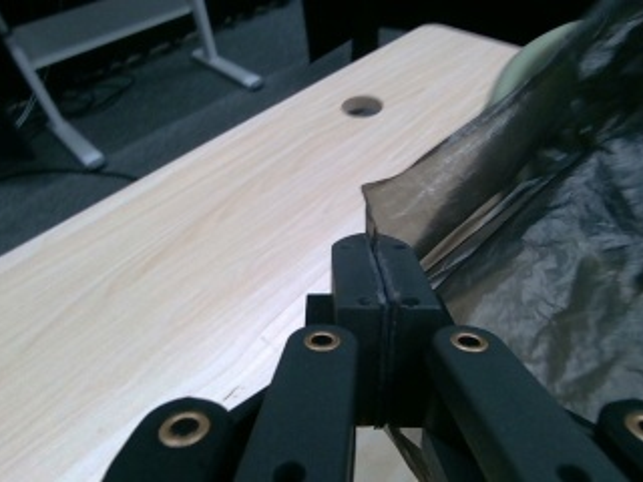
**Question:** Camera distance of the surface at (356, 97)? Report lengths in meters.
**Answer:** 0.539 metres

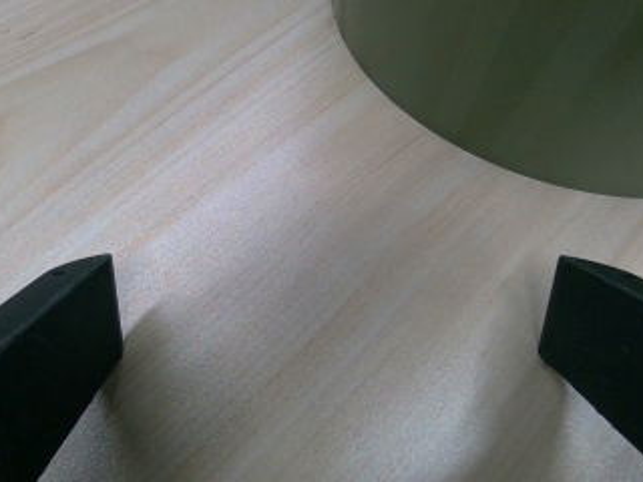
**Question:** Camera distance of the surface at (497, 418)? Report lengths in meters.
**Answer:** 0.094 metres

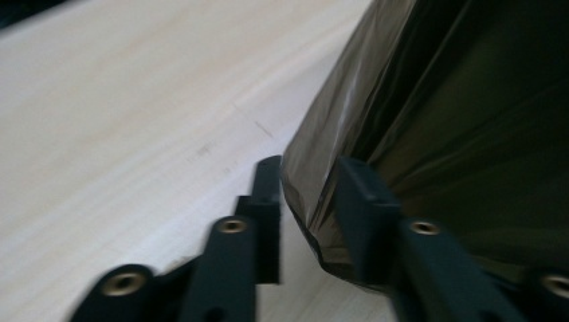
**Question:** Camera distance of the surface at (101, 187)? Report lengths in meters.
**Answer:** 0.205 metres

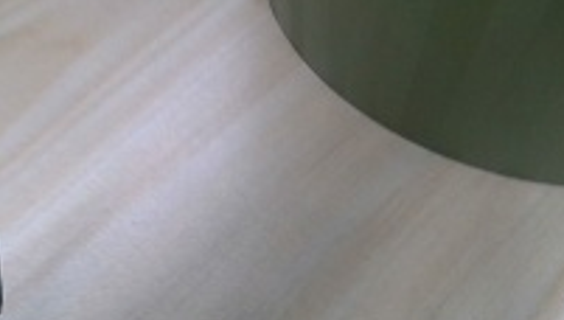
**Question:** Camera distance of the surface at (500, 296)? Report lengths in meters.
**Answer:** 0.137 metres

